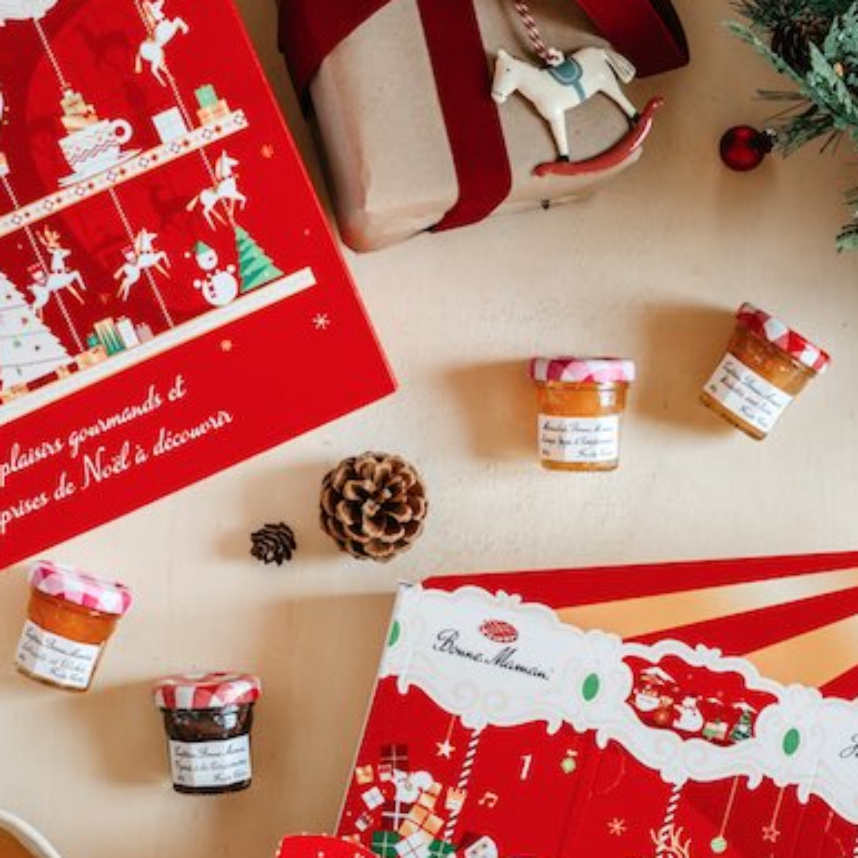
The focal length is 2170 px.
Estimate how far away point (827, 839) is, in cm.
86.0
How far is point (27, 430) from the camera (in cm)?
84.0
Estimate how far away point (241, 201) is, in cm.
83.3
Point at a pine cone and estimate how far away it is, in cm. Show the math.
Location: (372, 505)
Endpoints: (332, 539), (416, 472)
Apparent size = sqrt((416 - 332)^2 + (539 - 472)^2) = 107 px
True size ≈ 4.4 cm
Distance from the camera = focal length * true size / apparent size = 2170 * 4.4 / 107 = 89.2 cm
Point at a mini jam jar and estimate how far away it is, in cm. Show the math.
Location: (761, 372)
Endpoints: (732, 425), (787, 327)
Apparent size = sqrt((787 - 732)^2 + (425 - 327)^2) = 112 px
True size ≈ 4.5 cm
Distance from the camera = focal length * true size / apparent size = 2170 * 4.5 / 112 = 87.2 cm
